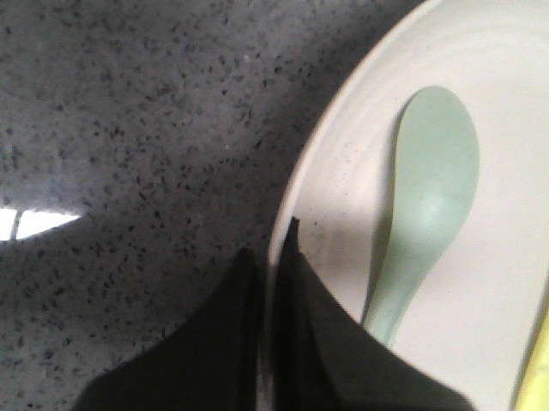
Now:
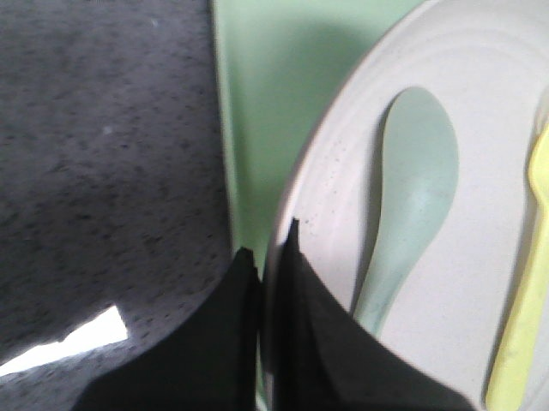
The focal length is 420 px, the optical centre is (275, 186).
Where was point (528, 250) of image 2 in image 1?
out of view
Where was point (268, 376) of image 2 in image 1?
moved
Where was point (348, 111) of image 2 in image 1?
moved
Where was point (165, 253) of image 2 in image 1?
out of view
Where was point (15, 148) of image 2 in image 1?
out of view
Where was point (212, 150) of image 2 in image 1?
out of view
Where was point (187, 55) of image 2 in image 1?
out of view
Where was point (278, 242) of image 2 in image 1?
moved
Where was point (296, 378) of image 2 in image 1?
on the gripper
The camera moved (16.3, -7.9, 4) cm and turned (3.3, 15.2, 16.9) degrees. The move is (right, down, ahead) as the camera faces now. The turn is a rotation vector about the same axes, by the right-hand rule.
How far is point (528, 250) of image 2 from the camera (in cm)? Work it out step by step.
Same point in image 1: out of view, so can't triangulate
Depth: about 20.8 cm
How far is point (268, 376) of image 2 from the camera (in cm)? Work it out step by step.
Same point in image 1: it moved, so can't triangulate
Depth: about 10.9 cm
